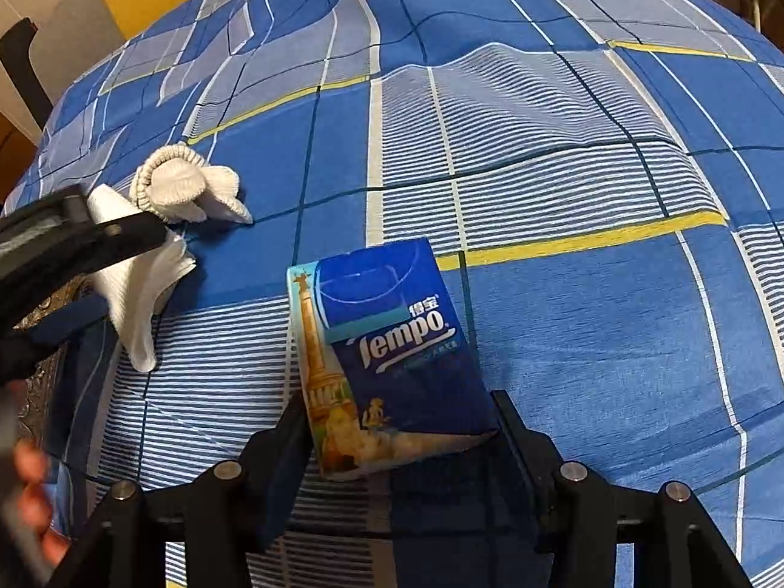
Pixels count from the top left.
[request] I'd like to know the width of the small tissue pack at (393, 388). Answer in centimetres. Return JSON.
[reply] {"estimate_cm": 4.9}
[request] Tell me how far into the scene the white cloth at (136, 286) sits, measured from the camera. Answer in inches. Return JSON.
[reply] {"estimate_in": 5.9}
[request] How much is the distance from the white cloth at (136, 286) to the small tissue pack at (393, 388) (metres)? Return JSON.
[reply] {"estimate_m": 0.138}
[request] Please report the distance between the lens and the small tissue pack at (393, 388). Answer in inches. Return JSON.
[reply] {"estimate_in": 3.9}
